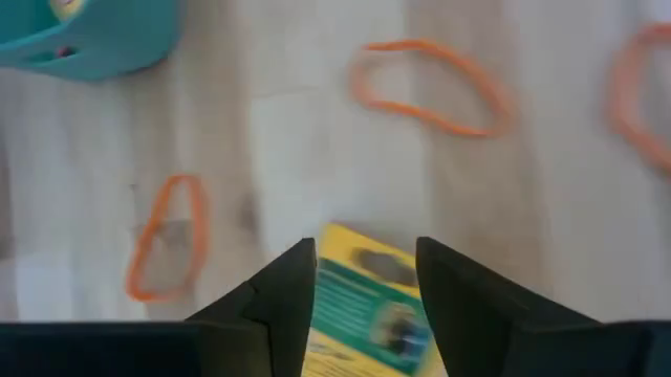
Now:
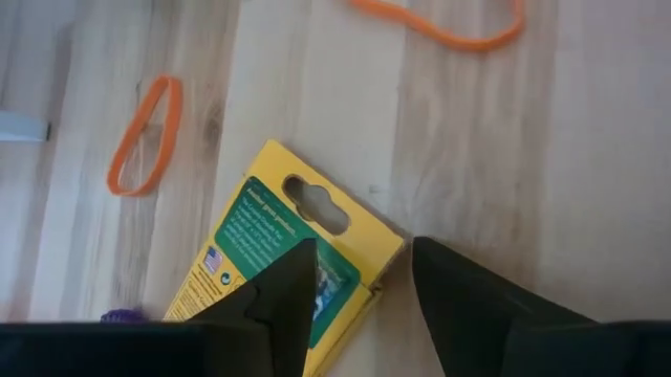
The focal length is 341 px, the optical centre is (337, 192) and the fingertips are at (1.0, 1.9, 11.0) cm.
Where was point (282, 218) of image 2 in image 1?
[361, 285]
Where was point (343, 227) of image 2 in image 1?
[414, 278]
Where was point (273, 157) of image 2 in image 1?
[335, 238]
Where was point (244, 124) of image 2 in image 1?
[283, 209]
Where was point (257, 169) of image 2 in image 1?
[325, 250]
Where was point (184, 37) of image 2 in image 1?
[186, 137]
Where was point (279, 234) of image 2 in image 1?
[364, 298]
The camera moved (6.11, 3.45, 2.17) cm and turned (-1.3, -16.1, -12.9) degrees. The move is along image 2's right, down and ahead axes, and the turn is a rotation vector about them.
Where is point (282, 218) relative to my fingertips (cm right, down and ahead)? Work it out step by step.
Same point in image 1: (361, 285)
Lens distortion: small
Without the rotation = (361, 285) rotated by (1.3, 16.1, 12.9) degrees = (438, 296)
Parallax in x = 438 - 282 = 156 px
Pixels from centre = 438 - 337 = 101 px
Depth = (focal length * move right - pixels from centre * move ahead) / parallax = (341 * 6.11 - 101 * 2.17) / 156 = (2083.51 - 219.17) / 156 = 1864.34 / 156 = 12.0 cm
Right of the camera = (x - centre x) * depth / focal length = (282 - 337) * 12.0 / 341 = -1.9 cm
Down from the camera = (y - centre y) * depth / focal length = (218 - 192) * 12.0 / 341 = 0.9 cm
Offset = (right, down, depth) - fingertips = (-1.9, 0.9, 12.0) - (1.0, 1.9, 11.0) = (-2.9, -1.0, 1.0) cm
Between the fingers? maybe
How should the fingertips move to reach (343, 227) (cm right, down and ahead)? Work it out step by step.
Same point in image 1: (414, 278)
Lens distortion: small
Without the rotation = (414, 278) rotated by (1.3, 16.1, 12.9) degrees = (499, 306)
Parallax in x = 499 - 343 = 156 px
Pixels from centre = 499 - 337 = 162 px
Depth = (focal length * move right - pixels from centre * move ahead) / parallax = (341 * 6.11 - 162 * 2.17) / 156 = (2083.51 - 351.54) / 156 = 1731.97 / 156 = 11.1 cm
Right of the camera = (x - centre x) * depth / focal length = (343 - 337) * 11.1 / 341 = 0.2 cm
Down from the camera = (y - centre y) * depth / focal length = (227 - 192) * 11.1 / 341 = 1.1 cm
Offset = (right, down, depth) - fingertips = (0.2, 1.1, 11.1) - (1.0, 1.9, 11.0) = (-0.8, -0.8, 0.1) cm
Between the fingers? yes
